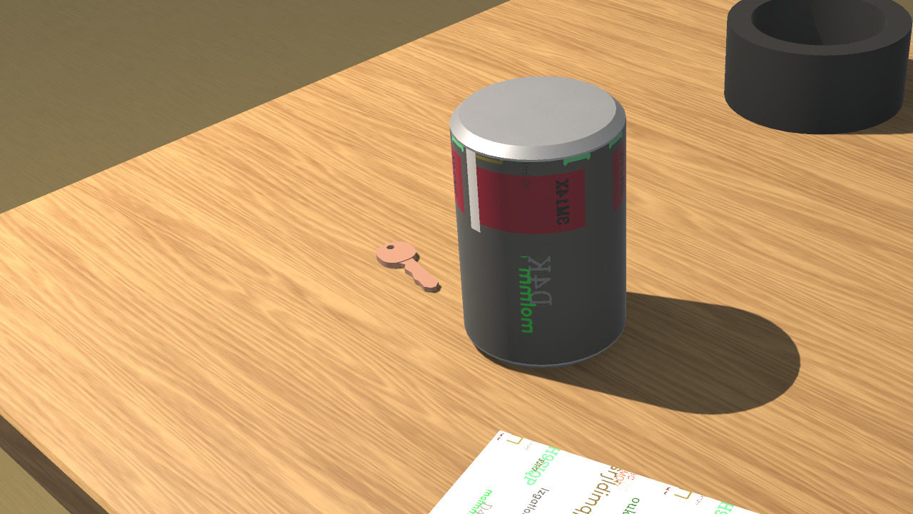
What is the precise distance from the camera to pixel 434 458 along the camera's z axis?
569 mm

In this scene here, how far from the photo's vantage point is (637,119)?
81.5 cm

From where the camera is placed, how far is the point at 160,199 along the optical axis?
2.526 ft

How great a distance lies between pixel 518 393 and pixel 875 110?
0.310m

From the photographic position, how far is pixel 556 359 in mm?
609

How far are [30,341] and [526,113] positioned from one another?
10.32 inches

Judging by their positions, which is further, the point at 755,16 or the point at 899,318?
the point at 755,16

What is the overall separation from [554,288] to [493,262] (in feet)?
0.092

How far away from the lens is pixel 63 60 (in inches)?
102.54

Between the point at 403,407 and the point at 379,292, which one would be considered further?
the point at 379,292

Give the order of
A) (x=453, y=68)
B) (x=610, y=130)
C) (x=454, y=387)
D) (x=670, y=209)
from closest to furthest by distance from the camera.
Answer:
(x=610, y=130)
(x=454, y=387)
(x=670, y=209)
(x=453, y=68)

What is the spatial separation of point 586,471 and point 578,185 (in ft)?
0.378

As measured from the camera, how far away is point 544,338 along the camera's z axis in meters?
0.603

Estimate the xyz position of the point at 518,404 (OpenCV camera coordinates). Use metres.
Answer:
(0.026, 0.063, 0.596)

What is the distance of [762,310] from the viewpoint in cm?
64.3

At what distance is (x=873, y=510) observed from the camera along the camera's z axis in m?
0.528

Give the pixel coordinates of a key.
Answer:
(406,260)

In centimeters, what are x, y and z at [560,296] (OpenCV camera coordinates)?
(4.4, 1.7, 59.2)
